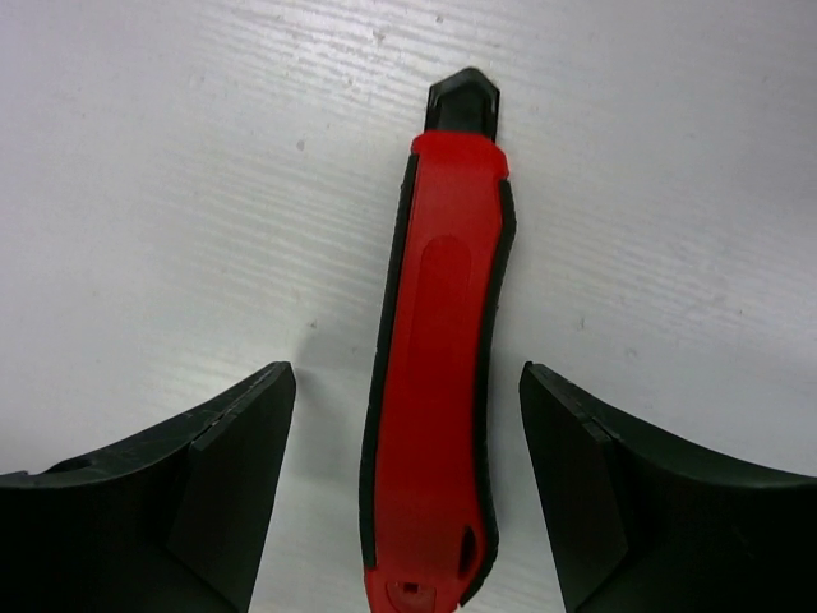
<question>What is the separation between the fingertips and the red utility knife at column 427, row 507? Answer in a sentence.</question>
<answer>The separation between the fingertips and the red utility knife at column 427, row 507 measures 3.7 cm.</answer>
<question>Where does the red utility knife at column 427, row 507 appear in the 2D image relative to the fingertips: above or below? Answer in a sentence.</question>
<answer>In the 2D image, the red utility knife at column 427, row 507 is below the fingertips.</answer>
